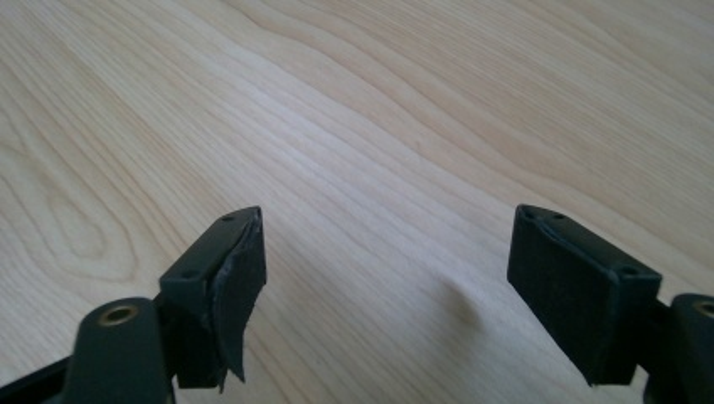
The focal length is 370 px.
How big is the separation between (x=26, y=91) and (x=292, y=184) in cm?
11.5

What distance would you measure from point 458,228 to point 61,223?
0.448 feet

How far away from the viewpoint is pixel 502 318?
12.0 centimetres

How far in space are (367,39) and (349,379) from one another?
0.146 m

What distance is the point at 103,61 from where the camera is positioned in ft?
0.512

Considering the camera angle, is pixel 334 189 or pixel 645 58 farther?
pixel 645 58

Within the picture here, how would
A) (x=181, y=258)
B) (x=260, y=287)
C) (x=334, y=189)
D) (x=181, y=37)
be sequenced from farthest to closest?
(x=181, y=37) > (x=334, y=189) > (x=260, y=287) > (x=181, y=258)

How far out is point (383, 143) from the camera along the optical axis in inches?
5.79

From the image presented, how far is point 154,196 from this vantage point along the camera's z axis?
0.129 meters

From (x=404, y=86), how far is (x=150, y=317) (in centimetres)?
13.5

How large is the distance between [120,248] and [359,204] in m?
0.081

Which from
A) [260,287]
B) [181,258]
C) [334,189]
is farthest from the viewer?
[334,189]

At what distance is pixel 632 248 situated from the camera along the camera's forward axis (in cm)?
13.5

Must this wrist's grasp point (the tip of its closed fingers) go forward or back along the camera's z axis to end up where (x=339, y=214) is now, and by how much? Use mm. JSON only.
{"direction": "forward", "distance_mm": 19}

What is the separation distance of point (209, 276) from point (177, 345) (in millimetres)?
14

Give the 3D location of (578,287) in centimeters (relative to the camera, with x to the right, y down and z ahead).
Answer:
(4.4, 1.7, 7.2)

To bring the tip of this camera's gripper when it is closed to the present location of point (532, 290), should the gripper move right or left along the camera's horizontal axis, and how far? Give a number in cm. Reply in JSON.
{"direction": "right", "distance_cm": 3.3}

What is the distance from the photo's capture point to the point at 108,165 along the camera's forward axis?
0.133 meters

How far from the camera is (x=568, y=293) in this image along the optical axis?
7.5 cm

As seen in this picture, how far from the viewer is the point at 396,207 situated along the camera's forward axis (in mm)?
135

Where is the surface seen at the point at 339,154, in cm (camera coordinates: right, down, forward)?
(-0.7, -1.9, 14.3)

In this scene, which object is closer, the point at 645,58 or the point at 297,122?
the point at 297,122

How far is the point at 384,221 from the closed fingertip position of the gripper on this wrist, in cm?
1.9

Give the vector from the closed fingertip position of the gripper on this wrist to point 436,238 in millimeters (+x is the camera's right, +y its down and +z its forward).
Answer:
(20, 6, 18)

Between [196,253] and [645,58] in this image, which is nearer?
[196,253]

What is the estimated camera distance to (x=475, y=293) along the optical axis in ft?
0.402

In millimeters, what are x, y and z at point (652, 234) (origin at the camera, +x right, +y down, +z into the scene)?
(113, 13, 138)
